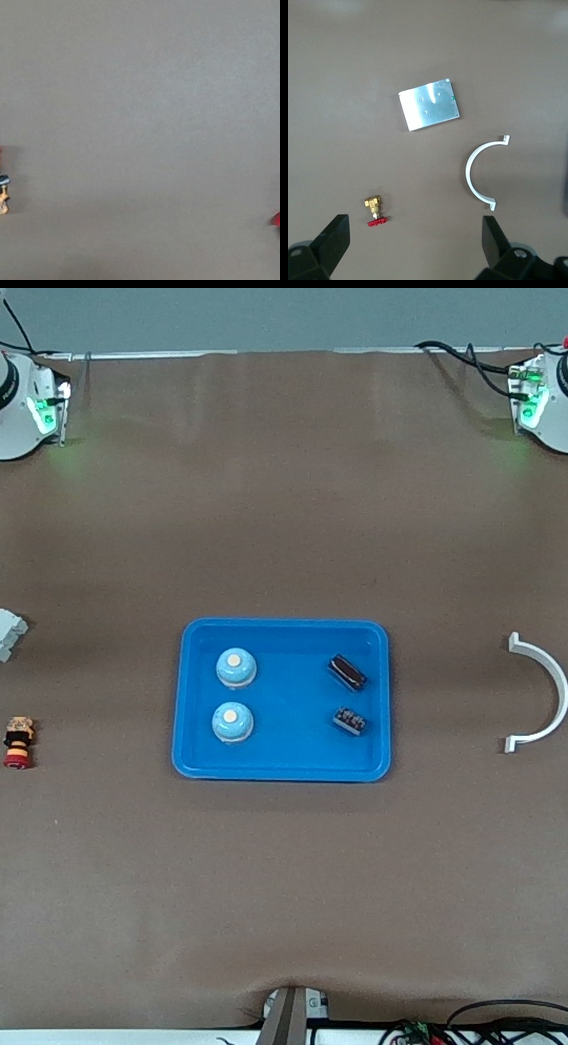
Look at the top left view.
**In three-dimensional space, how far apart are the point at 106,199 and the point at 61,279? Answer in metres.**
roughly 0.110 m

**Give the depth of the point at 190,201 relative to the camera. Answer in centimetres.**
Somewhere near 57.5 cm.

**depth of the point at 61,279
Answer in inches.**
Its depth is about 22.6 in.

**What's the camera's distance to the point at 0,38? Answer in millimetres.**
It's about 574 mm away.

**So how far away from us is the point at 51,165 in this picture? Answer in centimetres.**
The camera is 57.5 cm from the point at 51,165.

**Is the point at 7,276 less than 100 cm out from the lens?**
Yep.

